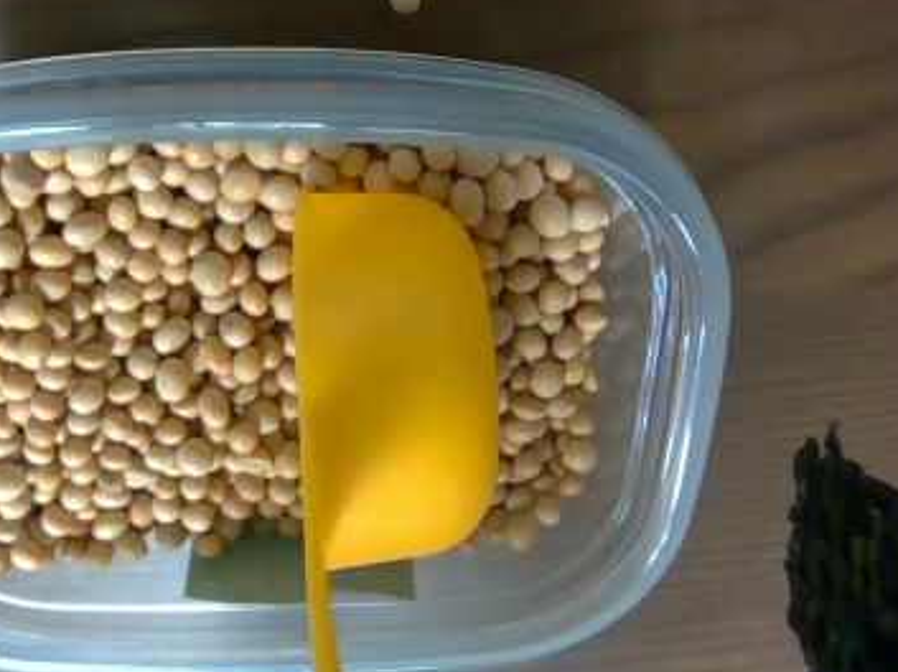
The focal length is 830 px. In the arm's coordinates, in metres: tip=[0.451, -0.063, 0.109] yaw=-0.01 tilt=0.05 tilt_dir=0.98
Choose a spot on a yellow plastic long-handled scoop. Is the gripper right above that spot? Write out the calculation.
Yellow plastic long-handled scoop: pixel (393, 319)
Going straight down, the gripper lands at: (342, 390)
Gap right in the image ≈ 0.009 m
Gap up in the image ≈ 0.009 m
Image right, in the arm's axes = (cos(yaw), sin(yaw)) = (cos(-0.01), sin(-0.01)) = (1.000, -0.010)
Image up, in the arm's axes = (-sin(yaw), cos(yaw)) = (0.010, 1.000)
Move = gap right × image right + gap up × image up = 0.009 × (1.000, -0.010) + 0.009 × (0.010, 1.000) = (0.009, 0.009) m
Target = tip + move = (0.451, -0.063) + (0.009, 0.009) = (0.460, -0.054) m
Length of the move = √(0.009² + 0.009²) = 0.013 m
Lined up (within 0.02 m)? 0.013 < 0.02, so yes
